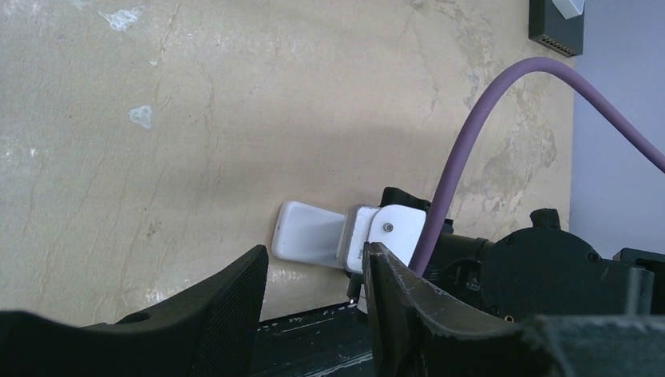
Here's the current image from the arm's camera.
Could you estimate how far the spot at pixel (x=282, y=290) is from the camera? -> 33.0cm
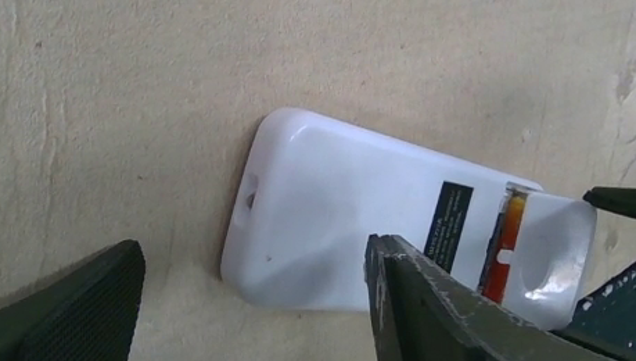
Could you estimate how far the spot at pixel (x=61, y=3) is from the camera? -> 12.5cm
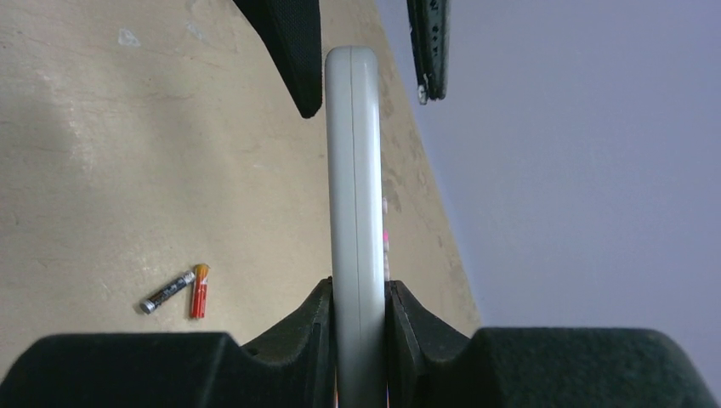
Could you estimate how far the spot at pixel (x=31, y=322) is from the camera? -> 21.5cm
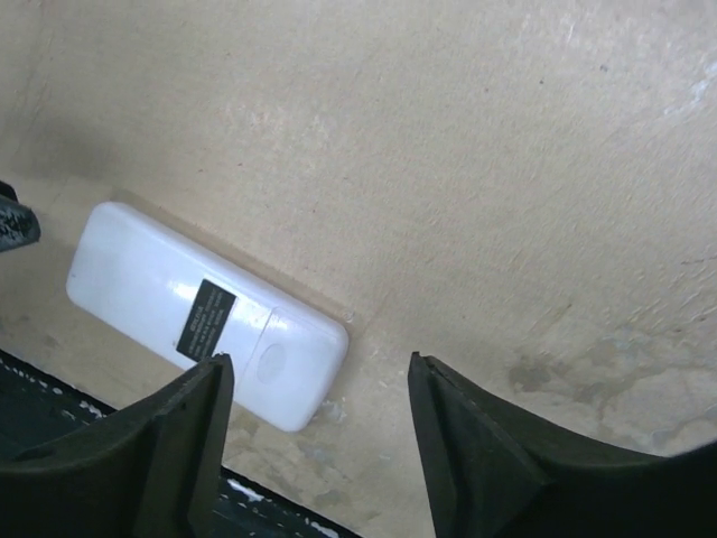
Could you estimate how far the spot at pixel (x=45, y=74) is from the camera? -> 23.0cm
